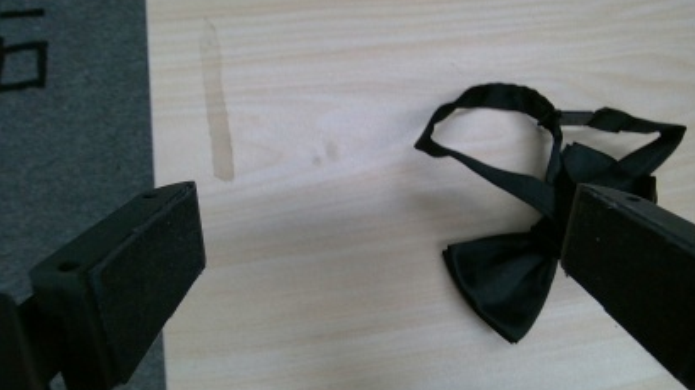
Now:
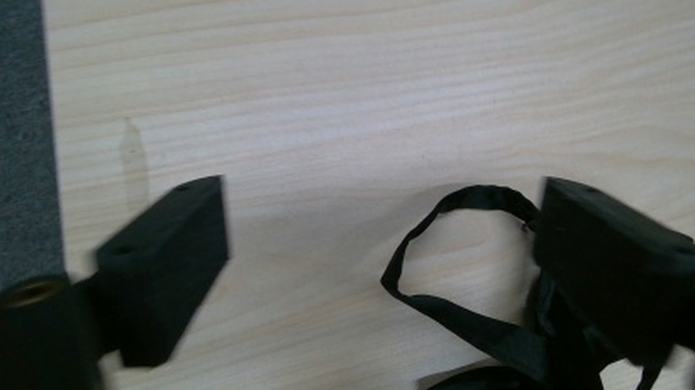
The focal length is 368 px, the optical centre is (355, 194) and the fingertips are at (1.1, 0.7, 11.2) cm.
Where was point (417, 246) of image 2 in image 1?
[444, 132]
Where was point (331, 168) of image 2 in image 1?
[373, 67]
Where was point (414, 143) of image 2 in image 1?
[445, 53]
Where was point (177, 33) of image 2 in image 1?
out of view
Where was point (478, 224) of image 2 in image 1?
[497, 122]
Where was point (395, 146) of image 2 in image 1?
[429, 54]
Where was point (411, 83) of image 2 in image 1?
[444, 5]
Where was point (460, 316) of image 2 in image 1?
[488, 171]
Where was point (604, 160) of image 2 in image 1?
[613, 79]
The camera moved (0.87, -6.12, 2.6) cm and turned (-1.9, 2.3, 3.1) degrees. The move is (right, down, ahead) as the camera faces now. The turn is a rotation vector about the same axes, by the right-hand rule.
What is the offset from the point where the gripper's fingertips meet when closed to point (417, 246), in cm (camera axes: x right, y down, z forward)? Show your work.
Match in image 1: (444, 132)
Lens distortion: small
Without the rotation = (444, 132) rotated by (1.9, -2.3, -3.1) degrees = (425, 116)
Disparity in y = 116 − 246 = -130 px
Pixels from centre = 116 − 194 = -78 px
Depth = (focal length × move down − pixels from centre × move ahead) / disparity = (368 × (-6.12) − (-78) × 2.6) / (-130) = (-2252.16 − (-202.8)) / (-130) = -2049.36 / (-130) = 15.8 cm
Right of the camera = (x − centre x) × depth / focal length = (417 − 355) × 15.8 / 368 = 2.7 cm
Down from the camera = (y − centre y) × depth / focal length = (246 − 194) × 15.8 / 368 = 2.2 cm
Offset = (right, down, depth) − fingertips = (2.7, 2.2, 15.8) − (1.1, 0.7, 11.2) = (1.6, 1.5, 4.6) cm
If I closed now, would that point be between the fingertips? no
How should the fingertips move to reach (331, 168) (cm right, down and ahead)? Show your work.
Match in image 1: (373, 67)
Lens distortion: small
Without the rotation = (373, 67) rotated by (1.9, -2.3, -3.1) degrees = (351, 53)
Disparity in y = 53 − 168 = -115 px
Pixels from centre = 53 − 194 = -141 px
Depth = (focal length × move down − pixels from centre × move ahead) / disparity = (368 × (-6.12) − (-141) × 2.6) / (-115) = (-2252.16 − (-366.6)) / (-115) = -1885.56 / (-115) = 16.4 cm
Right of the camera = (x − centre x) × depth / focal length = (331 − 355) × 16.4 / 368 = -1.1 cm
Down from the camera = (y − centre y) × depth / focal length = (168 − 194) × 16.4 / 368 = -1.2 cm
Offset = (right, down, depth) − fingertips = (-1.1, -1.2, 16.4) − (1.1, 0.7, 11.2) = (-2.2, -1.9, 5.2) cm
If I closed now, would that point be between the fingertips? no
